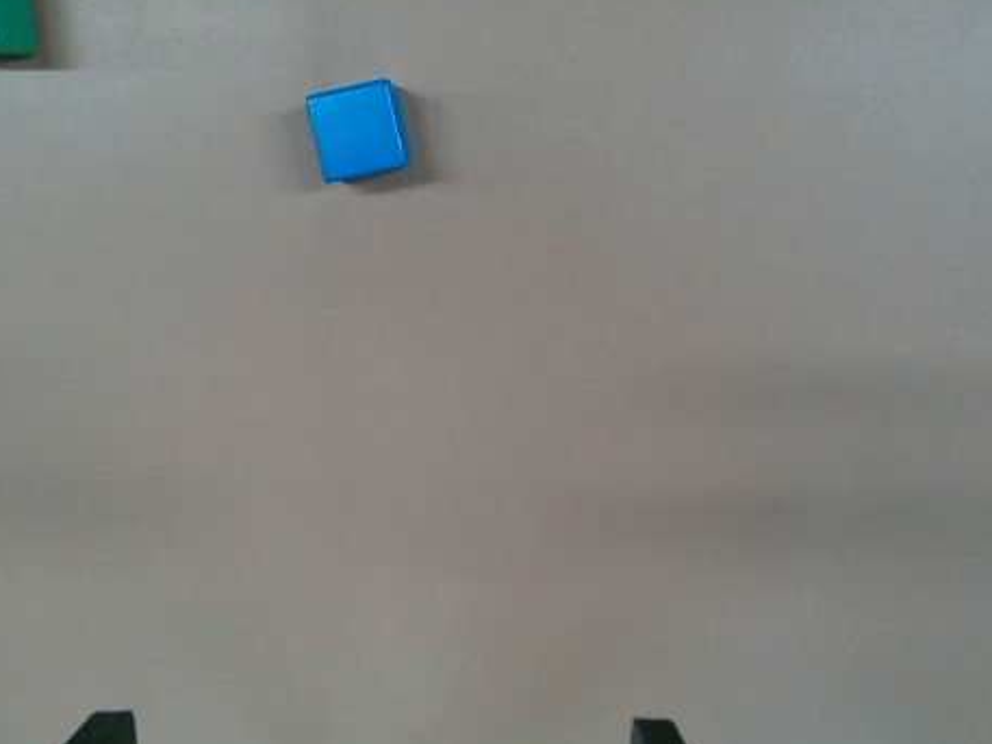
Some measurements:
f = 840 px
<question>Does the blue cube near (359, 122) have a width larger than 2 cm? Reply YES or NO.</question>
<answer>YES</answer>
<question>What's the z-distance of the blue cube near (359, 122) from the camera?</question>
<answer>Approximately 47.8 cm</answer>
